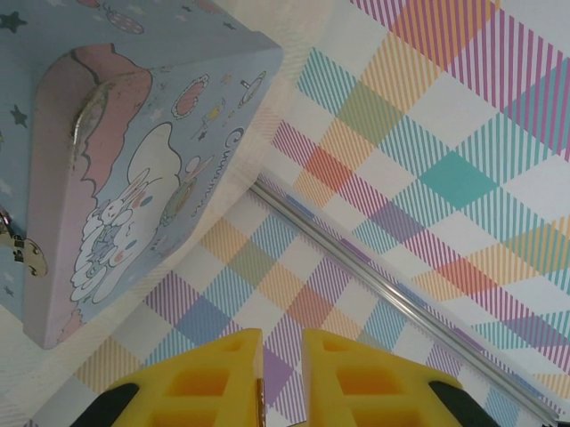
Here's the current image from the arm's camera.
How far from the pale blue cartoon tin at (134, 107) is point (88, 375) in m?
0.720 m
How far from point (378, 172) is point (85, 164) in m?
0.587 m
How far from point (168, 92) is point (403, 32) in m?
0.420 m
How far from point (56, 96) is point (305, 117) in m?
0.584 m
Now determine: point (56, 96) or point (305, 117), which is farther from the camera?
point (305, 117)
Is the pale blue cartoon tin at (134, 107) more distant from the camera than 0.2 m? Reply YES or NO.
NO
